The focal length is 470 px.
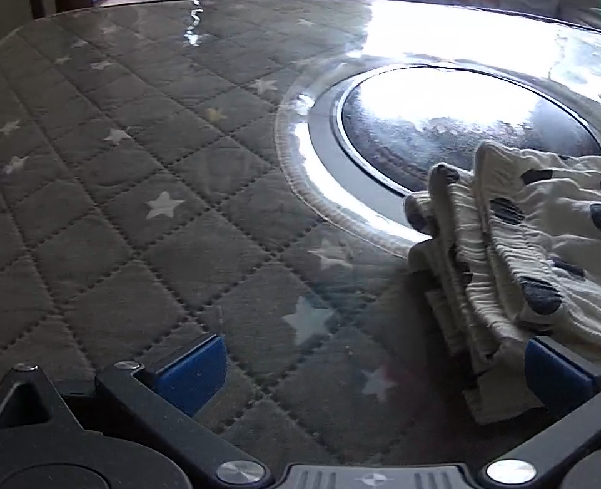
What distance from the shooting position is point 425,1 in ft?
5.203

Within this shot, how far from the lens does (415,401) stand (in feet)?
0.596

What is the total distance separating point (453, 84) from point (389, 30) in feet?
0.471

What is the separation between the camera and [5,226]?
0.849 ft

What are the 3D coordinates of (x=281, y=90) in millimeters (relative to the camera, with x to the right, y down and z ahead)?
(-18, -126, 373)

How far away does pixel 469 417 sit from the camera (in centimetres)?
17.4

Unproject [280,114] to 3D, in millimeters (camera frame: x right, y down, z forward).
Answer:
(-17, -98, 344)

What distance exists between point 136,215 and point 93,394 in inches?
7.43

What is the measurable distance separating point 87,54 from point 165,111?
192 mm

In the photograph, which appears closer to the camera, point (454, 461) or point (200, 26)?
point (454, 461)

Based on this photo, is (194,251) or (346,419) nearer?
(346,419)

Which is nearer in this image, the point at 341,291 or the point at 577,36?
the point at 341,291

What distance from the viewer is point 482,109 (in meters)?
0.366

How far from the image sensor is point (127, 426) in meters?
0.081

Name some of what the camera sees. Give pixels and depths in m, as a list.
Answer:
- grey quilted star-pattern cover (92, 173): 0.293 m

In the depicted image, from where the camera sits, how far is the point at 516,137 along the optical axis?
0.335 meters

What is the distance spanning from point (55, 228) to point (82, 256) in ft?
0.114

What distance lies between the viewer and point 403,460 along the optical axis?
0.537ft
